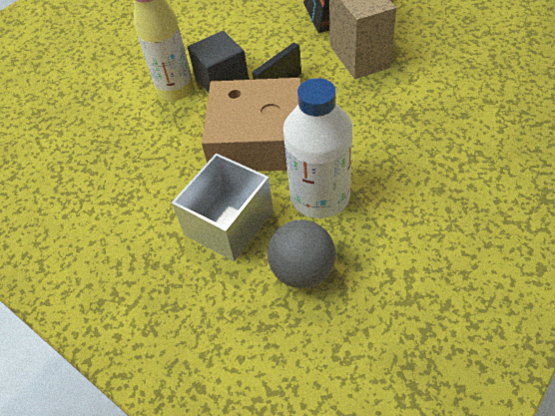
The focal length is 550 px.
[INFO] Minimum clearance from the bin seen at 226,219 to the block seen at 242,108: 1.9 cm
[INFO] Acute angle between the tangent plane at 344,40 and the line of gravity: 0 deg
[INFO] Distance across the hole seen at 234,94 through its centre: 1.3 cm
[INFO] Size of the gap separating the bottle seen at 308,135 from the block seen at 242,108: 0.6 cm
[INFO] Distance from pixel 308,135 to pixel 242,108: 13.2 cm
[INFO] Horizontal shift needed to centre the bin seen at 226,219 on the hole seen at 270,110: 11.0 cm
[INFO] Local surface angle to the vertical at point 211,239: 0 deg
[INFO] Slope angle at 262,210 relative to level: 90 deg
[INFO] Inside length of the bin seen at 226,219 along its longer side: 6.1 cm
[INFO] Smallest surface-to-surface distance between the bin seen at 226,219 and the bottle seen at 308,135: 1.9 cm
